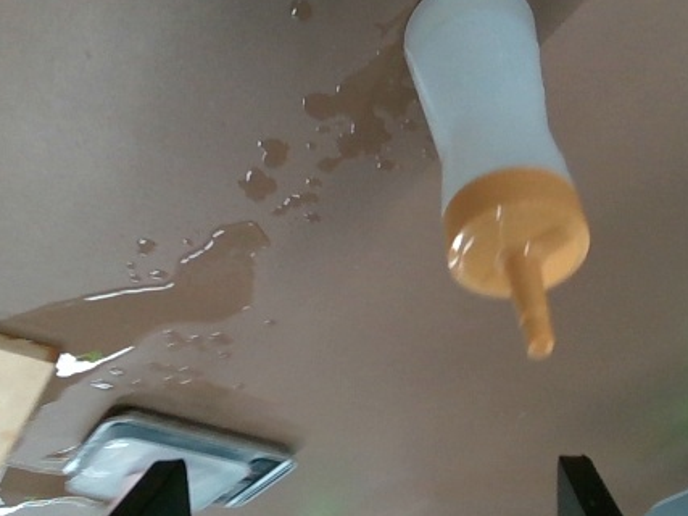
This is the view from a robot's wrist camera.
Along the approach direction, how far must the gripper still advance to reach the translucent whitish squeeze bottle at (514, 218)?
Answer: 2.4 in
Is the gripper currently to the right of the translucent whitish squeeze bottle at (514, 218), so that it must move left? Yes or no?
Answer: No
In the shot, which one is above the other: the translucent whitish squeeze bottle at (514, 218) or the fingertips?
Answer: The translucent whitish squeeze bottle at (514, 218)
